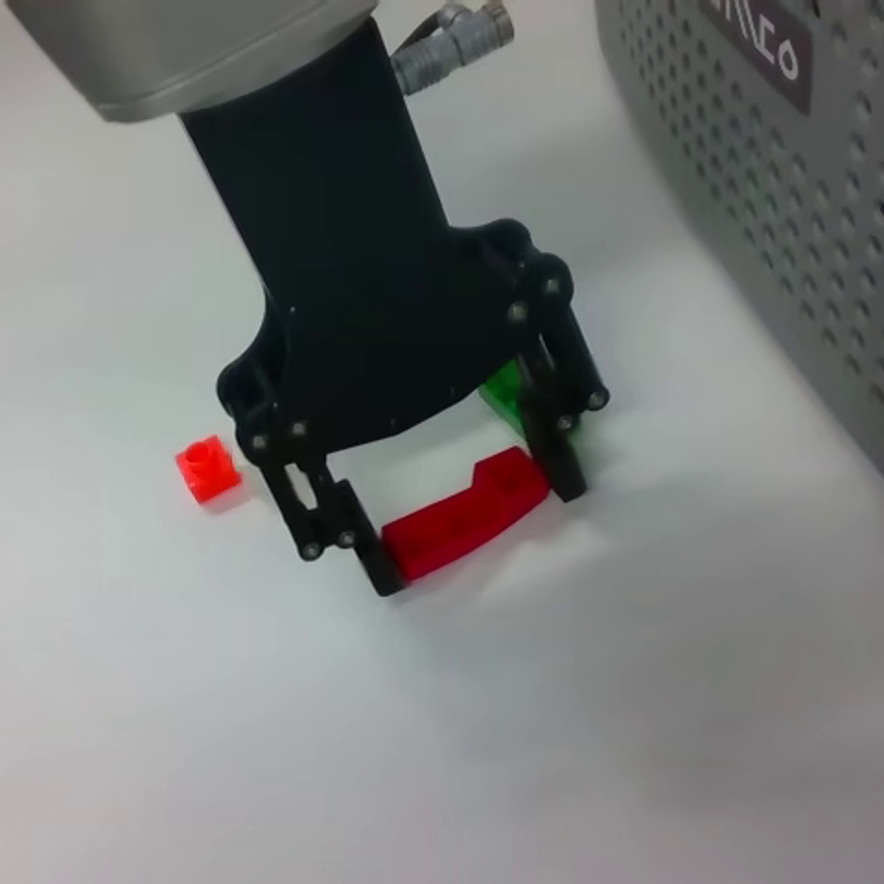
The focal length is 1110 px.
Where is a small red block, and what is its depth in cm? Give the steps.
Position in the image: (205, 465)
Edges: (195, 443), (220, 494)
Span in the image = √((220 − 195)² + (494 − 443)²) = 57 px
Actual span ≈ 1.8 cm
Depth = focal length × actual span / span in the image = 1110 × 1.8 / 57 = 35.1 cm
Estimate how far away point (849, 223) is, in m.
0.251
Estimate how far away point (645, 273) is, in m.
0.355
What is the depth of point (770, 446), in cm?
30.7
